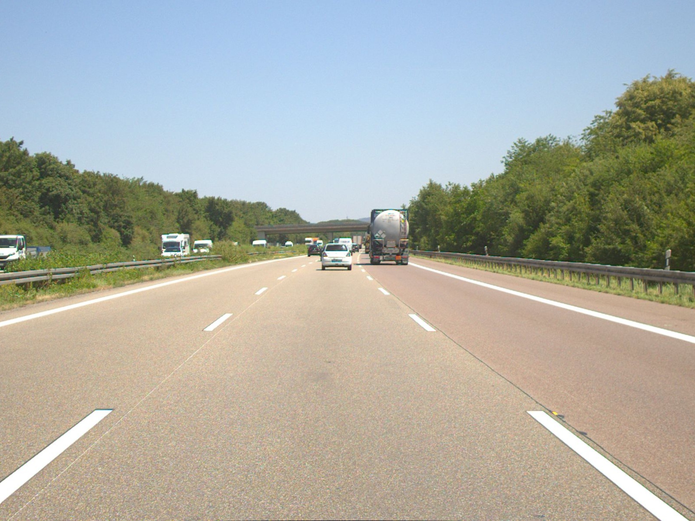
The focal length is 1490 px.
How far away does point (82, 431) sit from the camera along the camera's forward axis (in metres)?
11.6

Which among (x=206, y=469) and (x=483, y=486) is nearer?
(x=483, y=486)

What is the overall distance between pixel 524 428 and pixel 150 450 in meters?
3.16

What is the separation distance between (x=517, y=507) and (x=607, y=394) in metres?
6.47

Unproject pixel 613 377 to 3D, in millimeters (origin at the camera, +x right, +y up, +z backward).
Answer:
(2972, -1293, -16632)

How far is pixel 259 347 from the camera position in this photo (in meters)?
20.6

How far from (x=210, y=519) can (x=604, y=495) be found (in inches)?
98.1

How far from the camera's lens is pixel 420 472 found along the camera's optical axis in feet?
32.2

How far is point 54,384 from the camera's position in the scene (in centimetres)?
1540

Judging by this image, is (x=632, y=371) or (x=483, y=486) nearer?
(x=483, y=486)

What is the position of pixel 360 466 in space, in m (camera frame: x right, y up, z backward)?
(0.09, -1.38, -10.04)

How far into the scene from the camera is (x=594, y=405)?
13.7m

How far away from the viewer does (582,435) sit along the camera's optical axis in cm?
1157

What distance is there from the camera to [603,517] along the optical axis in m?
8.23

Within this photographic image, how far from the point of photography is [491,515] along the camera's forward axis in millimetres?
8237

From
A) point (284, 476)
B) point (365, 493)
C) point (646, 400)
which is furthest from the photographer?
point (646, 400)

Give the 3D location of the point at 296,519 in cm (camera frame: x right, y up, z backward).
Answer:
(-28, -140, -809)

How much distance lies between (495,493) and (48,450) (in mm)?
3443

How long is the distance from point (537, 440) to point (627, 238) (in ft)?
194

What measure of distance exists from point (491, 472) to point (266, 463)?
4.99 ft

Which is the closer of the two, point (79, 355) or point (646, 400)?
point (646, 400)

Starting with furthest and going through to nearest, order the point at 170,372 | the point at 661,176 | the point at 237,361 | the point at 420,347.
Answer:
the point at 661,176 > the point at 420,347 > the point at 237,361 > the point at 170,372

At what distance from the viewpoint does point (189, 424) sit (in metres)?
12.3
